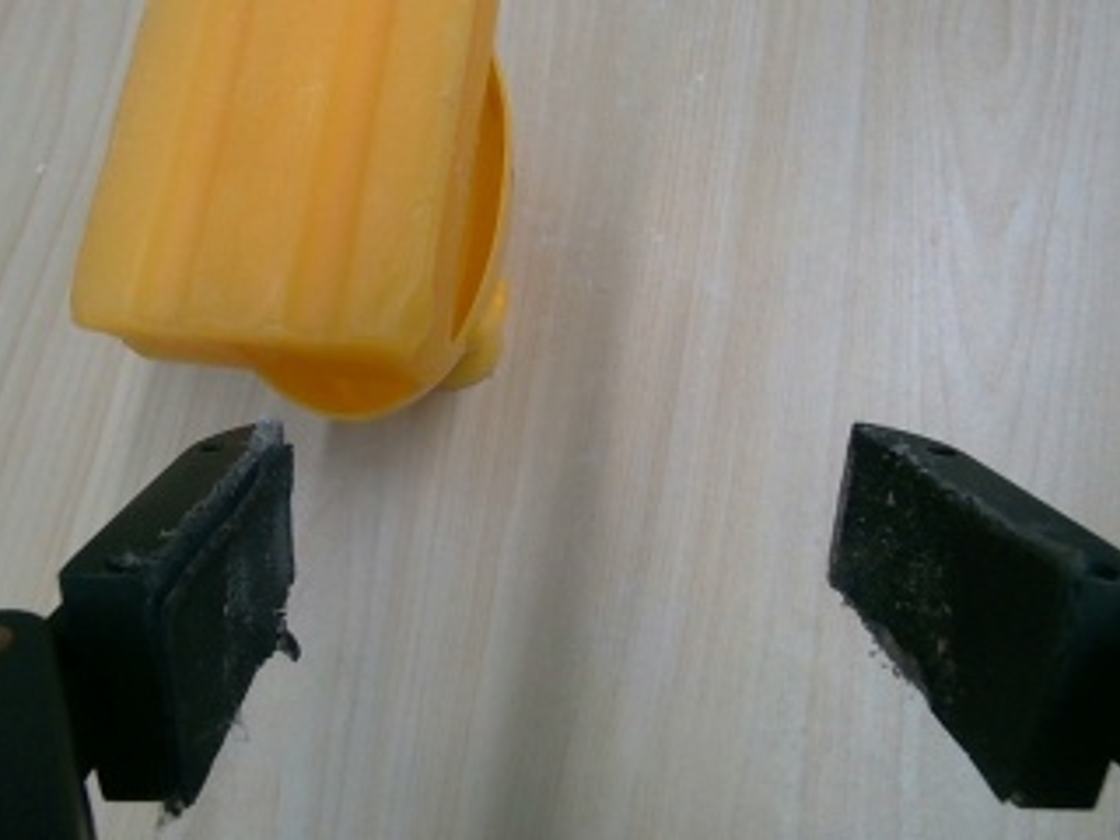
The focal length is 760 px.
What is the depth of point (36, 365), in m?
0.241
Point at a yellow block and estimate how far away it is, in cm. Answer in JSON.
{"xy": [292, 250], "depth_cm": 13.8}
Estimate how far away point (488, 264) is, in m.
0.163
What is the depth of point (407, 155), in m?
0.138
